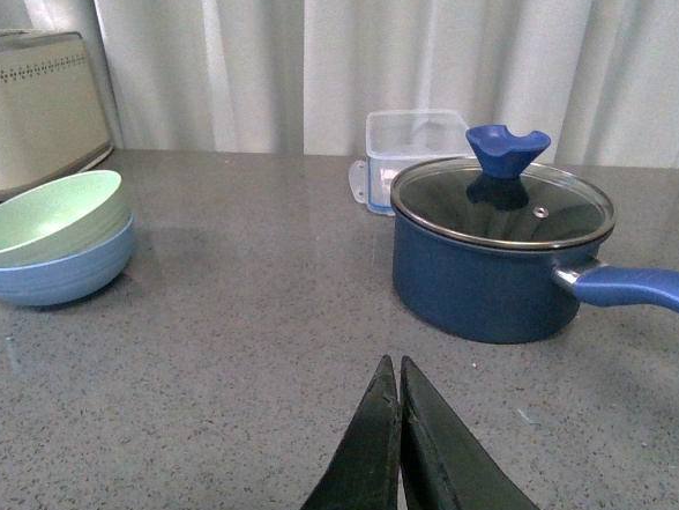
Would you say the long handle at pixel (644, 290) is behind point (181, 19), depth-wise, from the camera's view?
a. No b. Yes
a. No
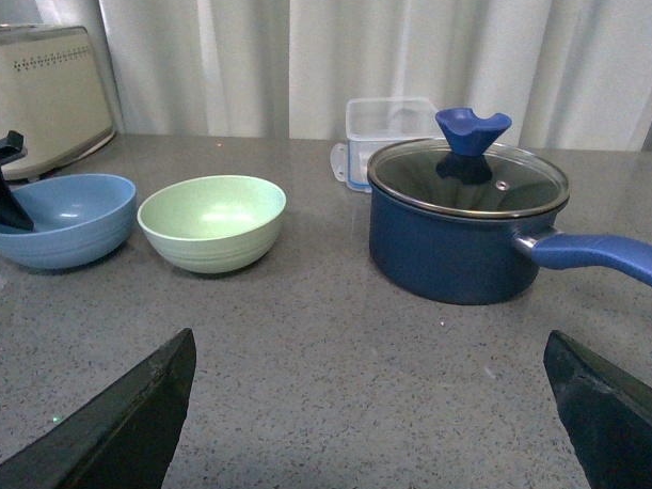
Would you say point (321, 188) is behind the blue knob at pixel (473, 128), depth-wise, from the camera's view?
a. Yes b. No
a. Yes
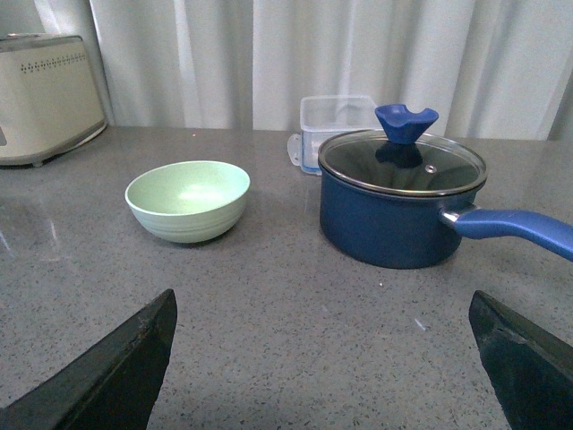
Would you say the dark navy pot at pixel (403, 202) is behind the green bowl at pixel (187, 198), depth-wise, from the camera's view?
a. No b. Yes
a. No
